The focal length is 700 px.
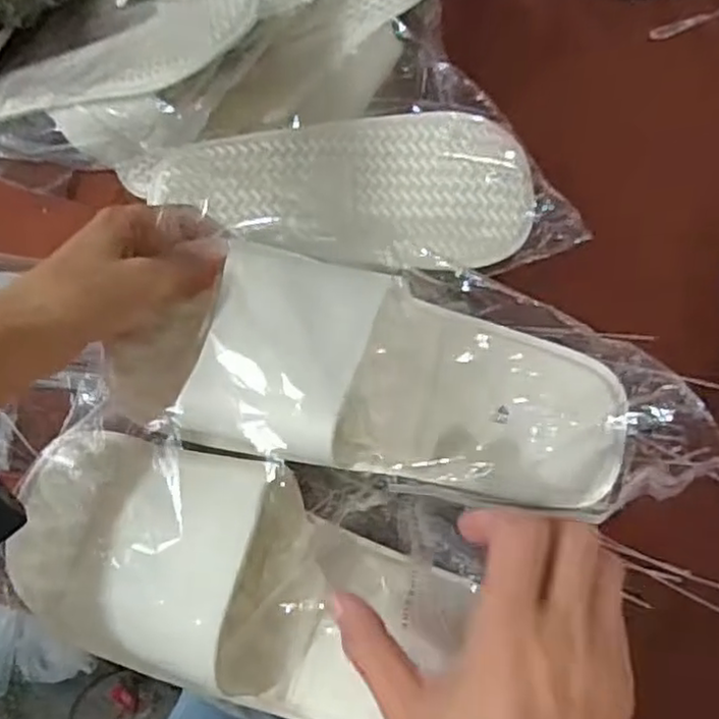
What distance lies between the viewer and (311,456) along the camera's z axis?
306 millimetres

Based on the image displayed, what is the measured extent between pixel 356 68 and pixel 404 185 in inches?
3.47

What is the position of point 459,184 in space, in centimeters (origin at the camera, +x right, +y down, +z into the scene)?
(5.6, -10.0, 45.0)

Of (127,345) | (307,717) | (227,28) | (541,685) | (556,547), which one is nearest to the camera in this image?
(541,685)

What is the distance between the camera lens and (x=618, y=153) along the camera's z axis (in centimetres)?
53.6

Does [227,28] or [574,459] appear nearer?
[574,459]

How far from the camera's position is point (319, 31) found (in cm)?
47.3

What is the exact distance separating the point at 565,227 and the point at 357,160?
133 millimetres

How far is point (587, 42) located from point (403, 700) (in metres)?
0.51

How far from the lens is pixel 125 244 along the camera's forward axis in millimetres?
337

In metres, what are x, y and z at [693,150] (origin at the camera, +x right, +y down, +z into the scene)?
(0.219, -0.135, 0.532)

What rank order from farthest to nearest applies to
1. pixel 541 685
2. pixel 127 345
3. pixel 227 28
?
pixel 227 28, pixel 127 345, pixel 541 685

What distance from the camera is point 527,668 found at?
0.25 metres

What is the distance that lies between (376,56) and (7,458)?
333 mm

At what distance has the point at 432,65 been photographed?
1.613 ft

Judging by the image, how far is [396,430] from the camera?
0.36 metres

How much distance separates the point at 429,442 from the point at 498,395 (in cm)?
4.5

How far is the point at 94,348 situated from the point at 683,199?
0.39 metres

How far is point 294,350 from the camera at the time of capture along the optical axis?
32.7cm

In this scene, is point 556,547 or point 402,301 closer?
point 556,547

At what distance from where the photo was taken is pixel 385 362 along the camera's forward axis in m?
0.37

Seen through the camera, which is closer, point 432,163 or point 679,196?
point 432,163

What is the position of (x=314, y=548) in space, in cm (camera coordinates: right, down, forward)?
(-2.4, 9.7, 34.7)
